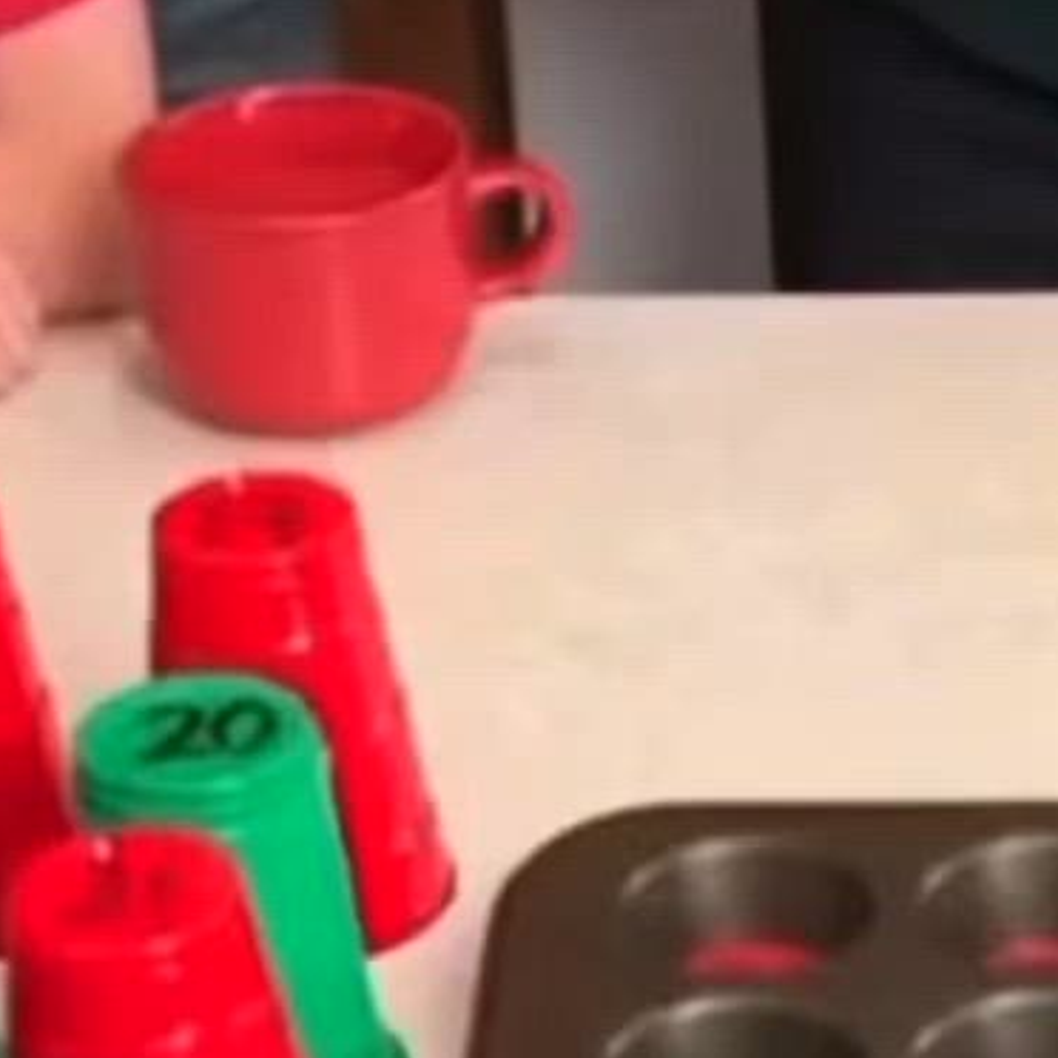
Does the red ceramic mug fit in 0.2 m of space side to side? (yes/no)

yes

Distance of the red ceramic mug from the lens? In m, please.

1.62 m

